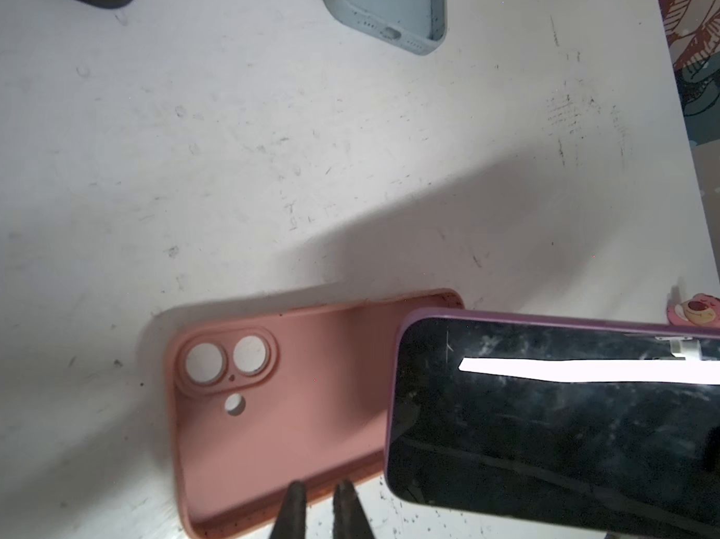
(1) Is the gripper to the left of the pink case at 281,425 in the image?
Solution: no
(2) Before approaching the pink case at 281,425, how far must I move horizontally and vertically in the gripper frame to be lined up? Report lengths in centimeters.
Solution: left 1.4cm; down 2.1cm
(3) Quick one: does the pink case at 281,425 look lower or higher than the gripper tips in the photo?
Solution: higher
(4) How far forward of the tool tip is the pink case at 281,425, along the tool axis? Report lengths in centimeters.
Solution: approximately 4.6cm
